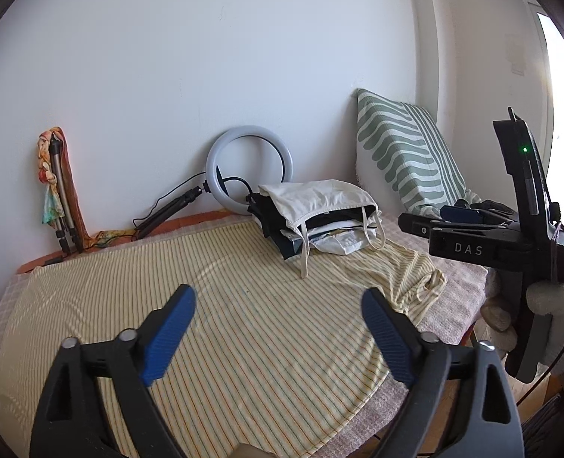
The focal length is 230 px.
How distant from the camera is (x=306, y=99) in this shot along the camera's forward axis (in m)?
0.65

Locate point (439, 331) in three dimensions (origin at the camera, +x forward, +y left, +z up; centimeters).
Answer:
(27.6, -25.3, -16.5)

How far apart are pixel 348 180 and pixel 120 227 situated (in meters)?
0.84

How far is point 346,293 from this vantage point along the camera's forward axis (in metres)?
0.36

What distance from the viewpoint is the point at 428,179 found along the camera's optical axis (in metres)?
0.72

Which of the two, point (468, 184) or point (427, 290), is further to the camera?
point (468, 184)

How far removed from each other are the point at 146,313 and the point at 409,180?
2.539ft

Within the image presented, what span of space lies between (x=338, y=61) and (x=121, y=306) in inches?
36.52

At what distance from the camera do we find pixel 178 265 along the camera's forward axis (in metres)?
0.41

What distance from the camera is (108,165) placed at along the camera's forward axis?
1.443ft

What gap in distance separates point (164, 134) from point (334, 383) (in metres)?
0.62

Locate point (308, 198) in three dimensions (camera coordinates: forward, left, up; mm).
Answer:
(515, -61, 70)

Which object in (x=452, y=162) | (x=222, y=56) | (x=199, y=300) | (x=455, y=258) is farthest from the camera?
(x=452, y=162)

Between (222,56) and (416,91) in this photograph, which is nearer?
(222,56)

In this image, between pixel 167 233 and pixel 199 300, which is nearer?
pixel 199 300

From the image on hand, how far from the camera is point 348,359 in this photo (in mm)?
253

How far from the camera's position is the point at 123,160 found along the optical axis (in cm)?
45.9

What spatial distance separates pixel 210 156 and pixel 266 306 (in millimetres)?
410

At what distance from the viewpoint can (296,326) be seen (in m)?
0.31

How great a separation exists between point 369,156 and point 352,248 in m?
0.45

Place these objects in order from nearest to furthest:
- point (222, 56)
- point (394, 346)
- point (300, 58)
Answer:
point (394, 346) < point (222, 56) < point (300, 58)

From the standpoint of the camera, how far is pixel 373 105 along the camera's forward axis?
2.281ft

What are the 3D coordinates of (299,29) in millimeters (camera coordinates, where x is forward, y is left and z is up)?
(515, -62, 628)
